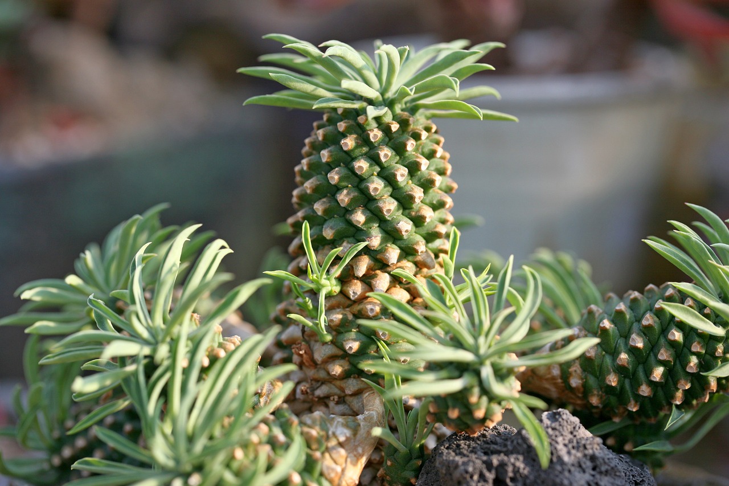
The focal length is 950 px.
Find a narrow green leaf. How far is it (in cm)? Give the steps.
Pixel: (168, 277)
Opposite edges: (154, 325), (185, 228)
Size in pixels = sqrt((185 - 154)^2 + (325 - 228)^2) = 102 px
Real size ≈ 2.1 cm
Distance from the camera = focal length * real size / size in pixels = 950 * 2.1 / 102 = 19.6 cm
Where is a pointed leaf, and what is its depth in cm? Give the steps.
Pixel: (533, 432)
Opposite edges: (516, 400), (548, 466)
Size in pixels = sqrt((548 - 516)^2 + (466 - 400)^2) = 73 px
Real size ≈ 1.4 cm
Distance from the camera = focal length * real size / size in pixels = 950 * 1.4 / 73 = 18.2 cm
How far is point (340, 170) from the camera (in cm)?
21.3
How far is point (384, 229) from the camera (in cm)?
21.4
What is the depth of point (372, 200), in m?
0.213
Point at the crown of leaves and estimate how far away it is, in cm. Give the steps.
Pixel: (378, 77)
Opposite edges: (238, 70), (499, 95)
Size in pixels = sqrt((499 - 238)^2 + (95 - 70)^2) = 262 px
Real size ≈ 6.0 cm
Distance from the camera = focal length * real size / size in pixels = 950 * 6.0 / 262 = 21.8 cm
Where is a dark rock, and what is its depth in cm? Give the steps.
Pixel: (524, 464)
Opposite edges: (428, 460), (647, 468)
Size in pixels = sqrt((647 - 428)^2 + (468 - 460)^2) = 219 px
Real size ≈ 4.4 cm
Distance from the camera = focal length * real size / size in pixels = 950 * 4.4 / 219 = 19.1 cm
